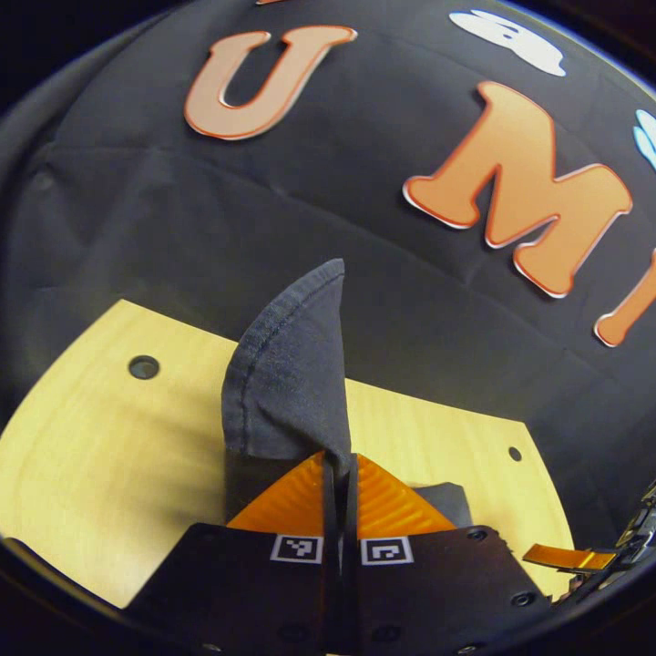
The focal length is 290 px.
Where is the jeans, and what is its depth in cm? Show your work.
Position in the image: (292, 383)
Opposite edges: (222, 391), (344, 387)
Apparent size = √((344 − 222)² + (391 − 387)²) = 122 px
Actual size ≈ 5.9 cm
Depth = focal length × actual size ÷ apparent size = 290 × 5.9 ÷ 122 = 14.0 cm
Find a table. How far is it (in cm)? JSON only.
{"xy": [123, 455], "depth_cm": 25.8}
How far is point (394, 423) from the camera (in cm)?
53.7
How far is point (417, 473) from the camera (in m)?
0.442
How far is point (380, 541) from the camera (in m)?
0.063
